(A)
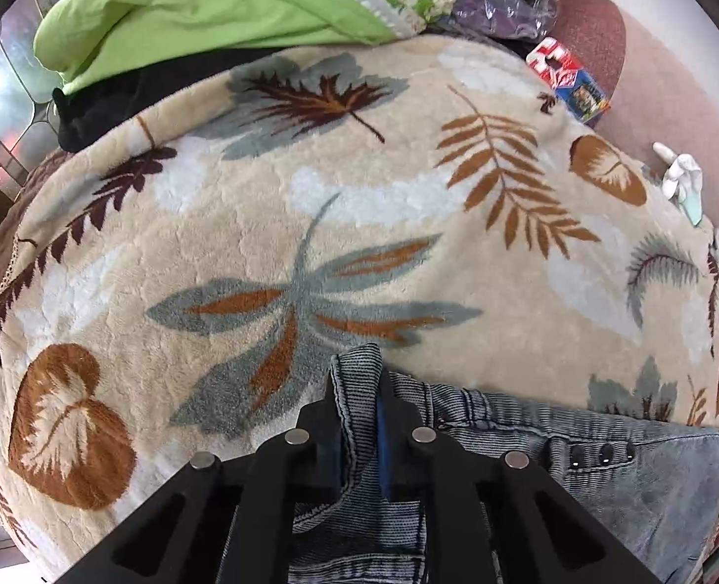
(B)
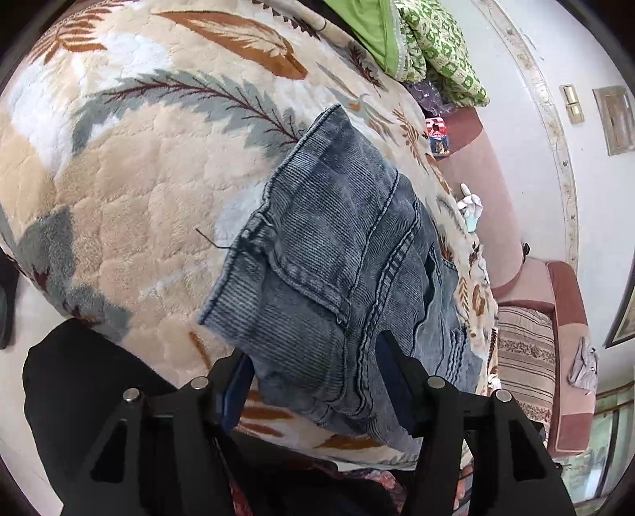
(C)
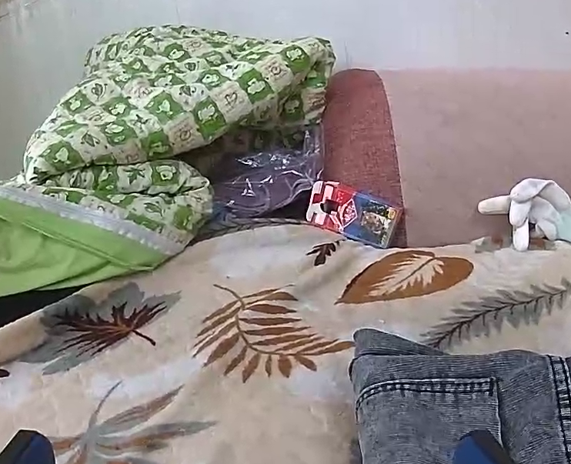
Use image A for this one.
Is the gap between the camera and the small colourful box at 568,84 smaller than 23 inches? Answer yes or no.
yes
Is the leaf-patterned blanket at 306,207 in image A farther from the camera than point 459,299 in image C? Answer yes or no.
no
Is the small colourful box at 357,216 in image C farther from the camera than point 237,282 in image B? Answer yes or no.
yes
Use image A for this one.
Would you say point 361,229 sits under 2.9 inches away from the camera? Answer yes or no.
no
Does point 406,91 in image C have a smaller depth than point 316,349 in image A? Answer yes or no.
no
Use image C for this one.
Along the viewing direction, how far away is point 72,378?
14.9 inches
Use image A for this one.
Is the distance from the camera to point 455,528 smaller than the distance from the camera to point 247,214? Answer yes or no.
yes
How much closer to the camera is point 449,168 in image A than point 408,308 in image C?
9.9 inches
